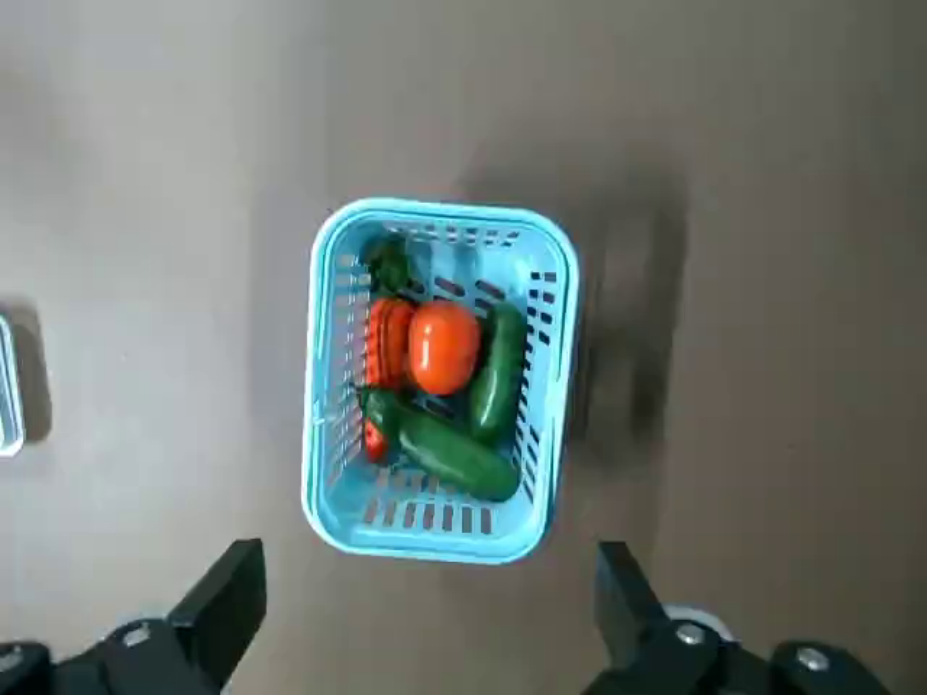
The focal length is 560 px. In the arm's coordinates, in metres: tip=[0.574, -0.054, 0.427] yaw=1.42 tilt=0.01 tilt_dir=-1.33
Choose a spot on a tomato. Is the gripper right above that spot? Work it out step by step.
Tomato: at (442, 348)
Going straight down, the gripper lands at: (459, 364)
Error right in the picture ≈ -0.014 m
Error up in the picture ≈ 0.015 m
Picture right, in the arm's axes = (cos(yaw), sin(yaw)) = (cos(1.42), sin(1.42)) = (0.150, 0.989)
Picture up, in the arm's axes = (-sin(yaw), cos(yaw)) = (-0.989, 0.150)
Move = error right × picture right + error up × picture up = -0.014 × (0.150, 0.989) + 0.015 × (-0.989, 0.150) = (-0.017, -0.012) m
Target = tip + move = (0.574, -0.054) + (-0.017, -0.012) = (0.557, -0.066) m
Length of the move = √((-0.017)² + (-0.012)²) = 0.021 m
Lined up (within 0.02 m)? 0.021 ≥ 0.02, so no
